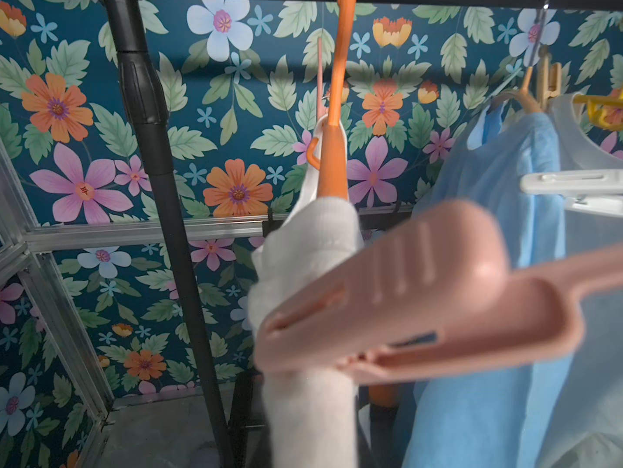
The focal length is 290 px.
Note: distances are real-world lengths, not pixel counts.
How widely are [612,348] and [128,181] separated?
63.9cm

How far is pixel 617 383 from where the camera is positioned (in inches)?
9.82

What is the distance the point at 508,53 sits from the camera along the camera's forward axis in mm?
470

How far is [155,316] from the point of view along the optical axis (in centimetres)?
61.0

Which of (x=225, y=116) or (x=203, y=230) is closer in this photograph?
(x=225, y=116)

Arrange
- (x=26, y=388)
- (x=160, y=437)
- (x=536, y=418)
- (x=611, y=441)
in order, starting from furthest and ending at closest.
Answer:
1. (x=160, y=437)
2. (x=26, y=388)
3. (x=611, y=441)
4. (x=536, y=418)

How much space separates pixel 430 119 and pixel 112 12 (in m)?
0.45

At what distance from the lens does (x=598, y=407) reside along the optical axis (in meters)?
0.26

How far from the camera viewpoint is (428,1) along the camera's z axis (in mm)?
238

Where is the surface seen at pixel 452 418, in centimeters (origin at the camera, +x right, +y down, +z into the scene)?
(8.6, 10.5, 17.7)

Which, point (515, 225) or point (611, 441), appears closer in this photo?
point (515, 225)

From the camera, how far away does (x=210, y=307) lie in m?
0.62

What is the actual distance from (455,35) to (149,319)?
0.73 meters

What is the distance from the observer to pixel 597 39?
487mm

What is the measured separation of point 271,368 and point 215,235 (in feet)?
1.57

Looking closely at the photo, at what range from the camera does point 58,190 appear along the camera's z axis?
47.4cm

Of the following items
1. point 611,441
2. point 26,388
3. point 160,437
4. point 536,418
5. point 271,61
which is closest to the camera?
point 536,418

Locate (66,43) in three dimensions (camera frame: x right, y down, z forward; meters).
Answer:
(-0.323, -0.236, 0.391)

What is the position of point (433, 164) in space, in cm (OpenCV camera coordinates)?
(22.6, -12.1, 53.8)

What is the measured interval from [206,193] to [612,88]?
0.77 m

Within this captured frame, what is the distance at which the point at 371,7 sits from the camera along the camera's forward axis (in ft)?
1.36

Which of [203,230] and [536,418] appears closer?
[536,418]

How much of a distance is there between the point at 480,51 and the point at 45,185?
717 mm
